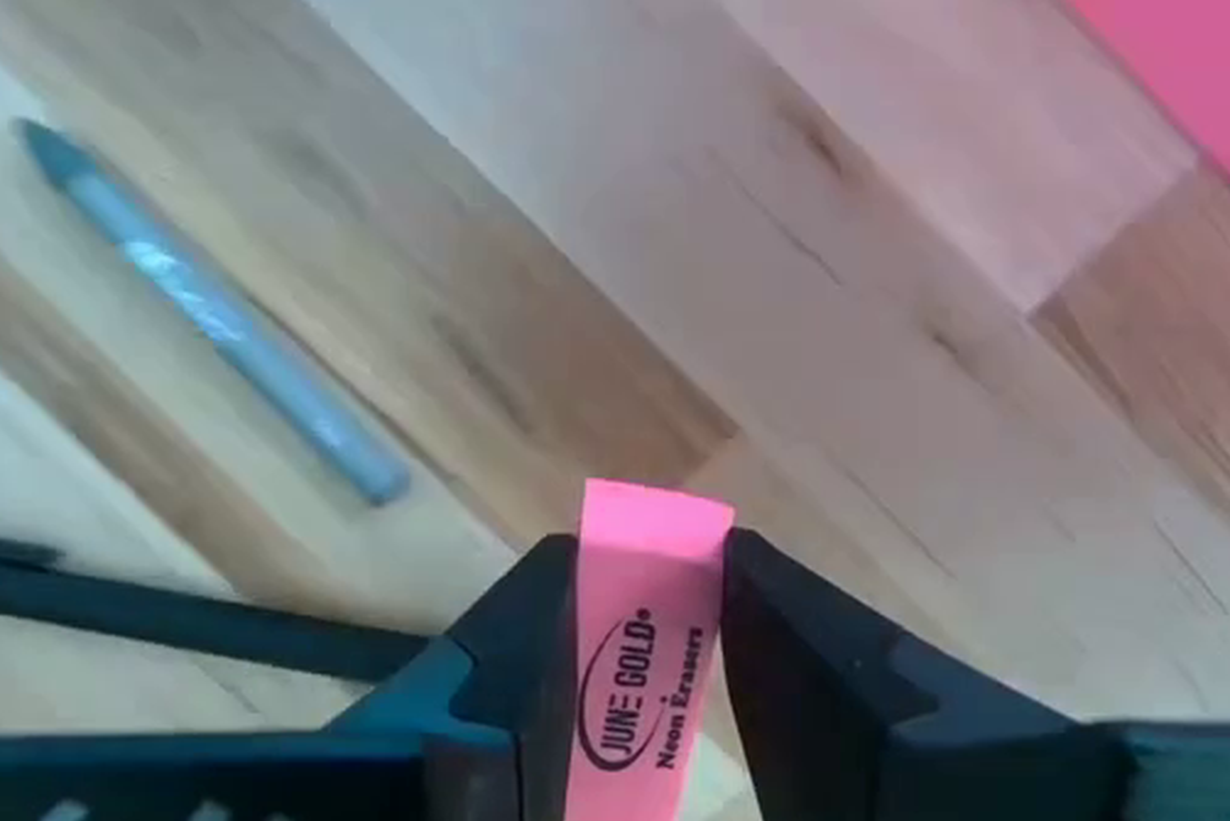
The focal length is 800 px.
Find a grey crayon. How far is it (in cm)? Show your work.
Pixel: (275, 366)
Edge pixels: (29, 120), (401, 493)
Size in pixels = sqrt((401 - 29)**2 + (493 - 120)**2) = 527 px
Real size ~ 8.8 cm
Depth = focal length * real size / size in pixels = 800 * 8.8 / 527 = 13.4 cm
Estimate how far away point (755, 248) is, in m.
0.13
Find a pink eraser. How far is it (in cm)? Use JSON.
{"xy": [650, 540], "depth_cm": 9.5}
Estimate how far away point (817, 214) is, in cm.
12.4
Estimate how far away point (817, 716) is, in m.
0.07
